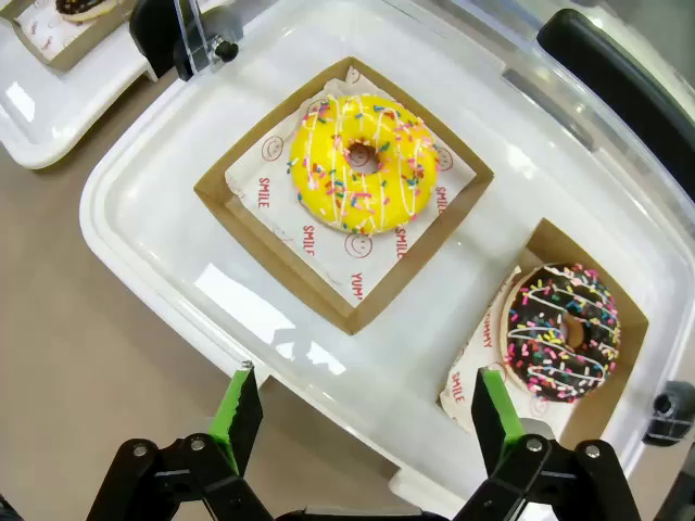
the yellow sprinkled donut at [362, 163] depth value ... 24.5cm
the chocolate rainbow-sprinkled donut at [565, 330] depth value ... 24.1cm
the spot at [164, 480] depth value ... 8.5cm
